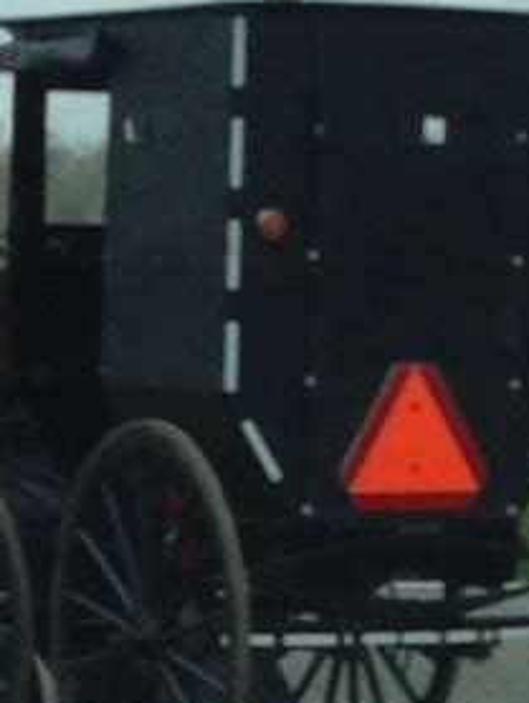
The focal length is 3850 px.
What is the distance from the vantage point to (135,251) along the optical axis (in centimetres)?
1011

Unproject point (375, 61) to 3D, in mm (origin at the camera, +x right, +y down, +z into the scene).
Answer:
(280, -730, 9724)

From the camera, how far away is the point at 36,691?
11.7 m

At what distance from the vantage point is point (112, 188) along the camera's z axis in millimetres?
10327

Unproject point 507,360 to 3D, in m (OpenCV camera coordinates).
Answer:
(0.63, 0.02, 9.94)

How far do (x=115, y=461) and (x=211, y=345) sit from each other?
399 millimetres

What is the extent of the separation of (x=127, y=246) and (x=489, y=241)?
98 centimetres

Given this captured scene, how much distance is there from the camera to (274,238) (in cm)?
961

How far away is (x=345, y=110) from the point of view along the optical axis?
31.8 ft

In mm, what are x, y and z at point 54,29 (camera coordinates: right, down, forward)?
(-585, -899, 10723)

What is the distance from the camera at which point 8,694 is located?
1025cm

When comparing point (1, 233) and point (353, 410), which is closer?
point (353, 410)

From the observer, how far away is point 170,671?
968cm

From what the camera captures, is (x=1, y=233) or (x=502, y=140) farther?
(x=1, y=233)

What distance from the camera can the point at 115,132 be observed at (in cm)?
1034

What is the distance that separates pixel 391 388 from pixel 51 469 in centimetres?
163

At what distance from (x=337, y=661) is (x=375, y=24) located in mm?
2084

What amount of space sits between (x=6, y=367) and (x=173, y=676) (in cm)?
196

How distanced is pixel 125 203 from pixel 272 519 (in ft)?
3.30

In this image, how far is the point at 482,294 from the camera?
9883 millimetres
